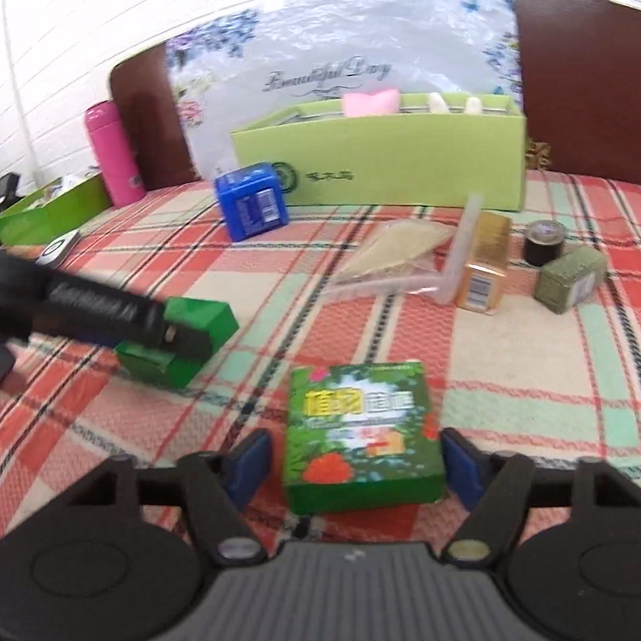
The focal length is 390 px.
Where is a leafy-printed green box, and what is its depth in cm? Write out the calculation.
Position in the image: (360, 431)
Endpoints: (285, 443), (437, 427)
Apparent size = √((437 - 285)² + (443 - 427)²) = 153 px
True size ≈ 5.4 cm
Depth = focal length · true size / apparent size = 390 · 5.4 / 153 = 13.8 cm
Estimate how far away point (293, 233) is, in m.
0.338
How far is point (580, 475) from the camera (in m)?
0.076
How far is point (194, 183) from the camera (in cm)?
54.7
